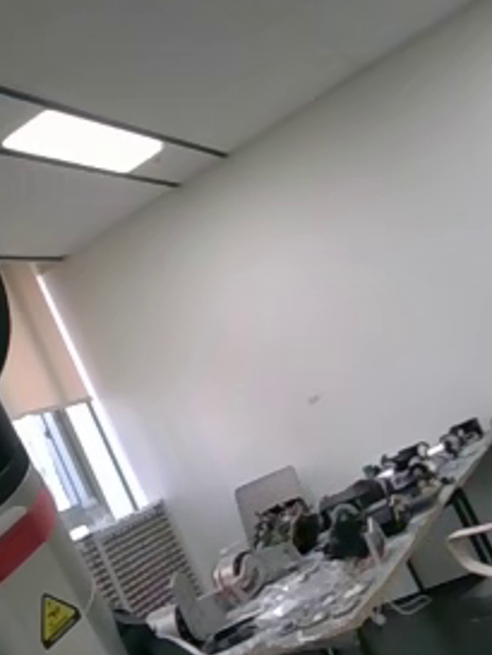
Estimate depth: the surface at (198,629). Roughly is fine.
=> ~8 ft
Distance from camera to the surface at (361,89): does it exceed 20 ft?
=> no
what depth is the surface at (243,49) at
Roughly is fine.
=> ~13 ft
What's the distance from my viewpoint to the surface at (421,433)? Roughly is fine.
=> ~16 ft
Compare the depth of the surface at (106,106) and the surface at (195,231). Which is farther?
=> the surface at (195,231)
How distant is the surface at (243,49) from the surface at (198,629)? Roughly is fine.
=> ~8 ft
